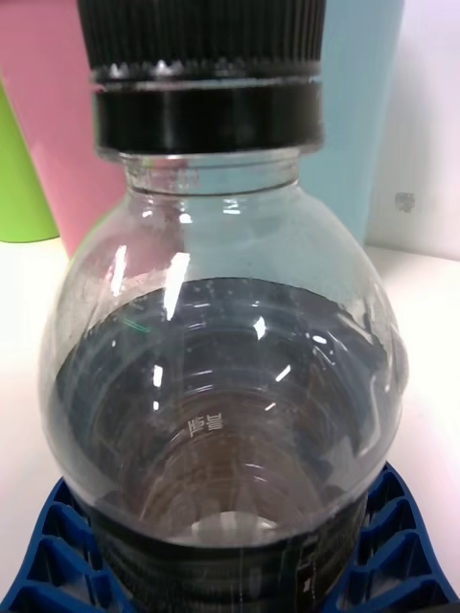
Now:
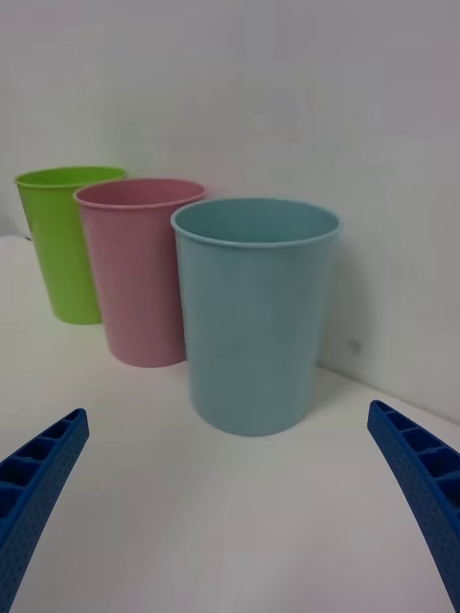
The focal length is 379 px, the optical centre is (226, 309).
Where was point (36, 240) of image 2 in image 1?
out of view
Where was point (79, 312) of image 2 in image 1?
[22, 225]
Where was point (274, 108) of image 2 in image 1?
out of view
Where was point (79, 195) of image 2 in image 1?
out of view
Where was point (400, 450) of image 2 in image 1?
on the gripper
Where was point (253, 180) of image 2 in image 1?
out of view
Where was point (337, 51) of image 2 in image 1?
out of view
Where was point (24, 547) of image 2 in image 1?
on the gripper
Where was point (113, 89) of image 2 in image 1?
out of view
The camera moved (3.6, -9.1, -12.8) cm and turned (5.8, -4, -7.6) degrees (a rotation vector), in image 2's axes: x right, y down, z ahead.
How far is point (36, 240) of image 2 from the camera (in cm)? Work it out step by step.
Match in image 1: out of view, so can't triangulate
Depth ≈ 56.9 cm
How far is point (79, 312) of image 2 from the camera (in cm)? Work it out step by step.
Match in image 1: (22, 225)
Lens distortion: small
Without the rotation = (22, 225) rotated by (-5.8, 4, 7.6) degrees = (68, 243)
Shift in y = 243 - 312 = -69 px
Pixels from centre = 243 - 309 = -66 px
Depth = (focal length · move down - pixels from centre · move ahead) / shift = (379 · (-9.1) - (-66) · (-12.8)) / (-69) = (-3448.9 - 844.8) / (-69) = -4293.7 / (-69) = 62.2 cm
